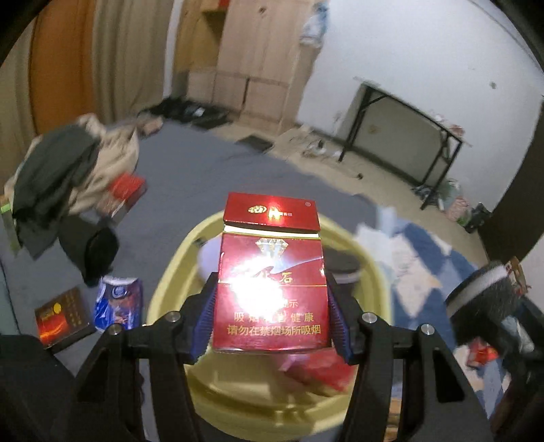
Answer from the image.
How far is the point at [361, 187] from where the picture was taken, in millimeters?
1399 mm
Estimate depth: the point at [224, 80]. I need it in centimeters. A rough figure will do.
150 cm
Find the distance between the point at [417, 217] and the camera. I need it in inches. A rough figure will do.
52 in
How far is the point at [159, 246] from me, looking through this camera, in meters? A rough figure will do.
0.24 m
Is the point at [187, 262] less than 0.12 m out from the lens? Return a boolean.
false
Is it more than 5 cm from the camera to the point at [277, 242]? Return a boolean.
true
